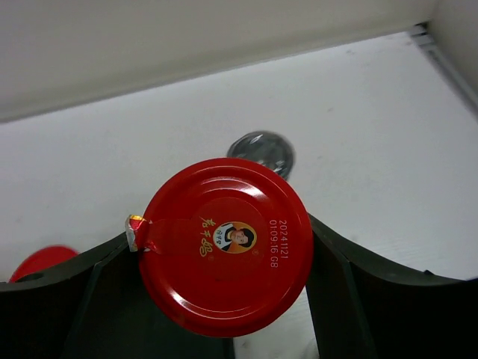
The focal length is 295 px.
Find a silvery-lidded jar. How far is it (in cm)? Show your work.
Position in the image: (261, 151)
Edges: (239, 139), (293, 161)
Size in the image = √((293 − 239)² + (161 − 139)²) = 58 px
Physical size ≈ 5.6 cm
Distance from the camera = focal length × physical size ÷ size in the image = 295 × 5.6 ÷ 58 = 28.5 cm
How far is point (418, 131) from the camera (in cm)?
41.5
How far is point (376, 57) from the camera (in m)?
0.497
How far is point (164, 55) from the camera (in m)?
0.506
